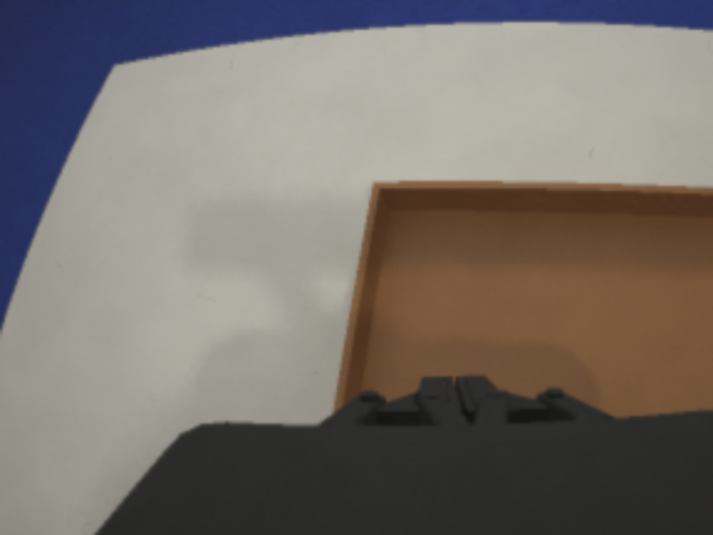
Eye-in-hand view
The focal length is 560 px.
Query: State the gripper-frame displacement from the fingertips to pixel (206, 75). A rough figure will do. Tell me briefly.
Result: Approximately 14cm left, 14cm up and 19cm forward.
Query: State the gripper-frame displacement from the fingertips to pixel (137, 239). A rough figure will do. Tell me briefly.
Result: Approximately 16cm left, 4cm up and 13cm forward.
